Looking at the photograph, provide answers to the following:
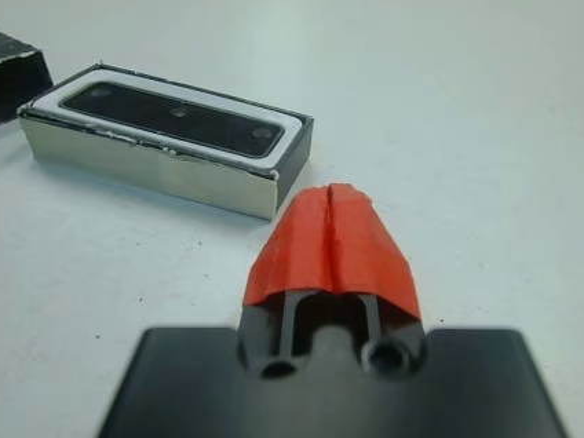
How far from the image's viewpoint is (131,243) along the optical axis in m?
0.145

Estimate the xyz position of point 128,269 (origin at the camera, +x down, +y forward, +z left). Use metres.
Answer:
(0.016, 0.137, 0.052)

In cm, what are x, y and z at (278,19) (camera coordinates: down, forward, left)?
(-15.5, 32.7, 1.0)

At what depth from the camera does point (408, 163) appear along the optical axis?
0.645 feet

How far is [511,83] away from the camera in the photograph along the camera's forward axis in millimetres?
280

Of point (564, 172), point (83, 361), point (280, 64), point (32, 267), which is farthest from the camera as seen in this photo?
point (280, 64)

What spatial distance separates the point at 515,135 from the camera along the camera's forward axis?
22.5 centimetres

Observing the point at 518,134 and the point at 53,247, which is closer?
the point at 53,247

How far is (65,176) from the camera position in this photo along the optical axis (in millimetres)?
169

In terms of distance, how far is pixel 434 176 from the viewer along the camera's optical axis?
19.0 cm

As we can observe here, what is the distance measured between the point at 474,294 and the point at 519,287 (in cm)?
1.9

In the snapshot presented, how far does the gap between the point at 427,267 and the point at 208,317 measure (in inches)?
3.08

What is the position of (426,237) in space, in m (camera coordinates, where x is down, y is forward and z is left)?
(0.007, 0.158, -0.053)

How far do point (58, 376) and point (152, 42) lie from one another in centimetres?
22.8

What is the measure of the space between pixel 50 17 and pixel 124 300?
10.03 inches

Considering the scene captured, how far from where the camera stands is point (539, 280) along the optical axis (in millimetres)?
145

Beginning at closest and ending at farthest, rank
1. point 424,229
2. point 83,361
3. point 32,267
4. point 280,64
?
point 83,361, point 32,267, point 424,229, point 280,64

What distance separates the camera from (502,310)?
0.134 m

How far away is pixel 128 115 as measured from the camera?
16.8cm

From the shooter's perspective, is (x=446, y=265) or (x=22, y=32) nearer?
(x=446, y=265)

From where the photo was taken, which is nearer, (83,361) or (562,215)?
(83,361)

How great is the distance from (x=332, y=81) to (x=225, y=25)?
4.20 inches
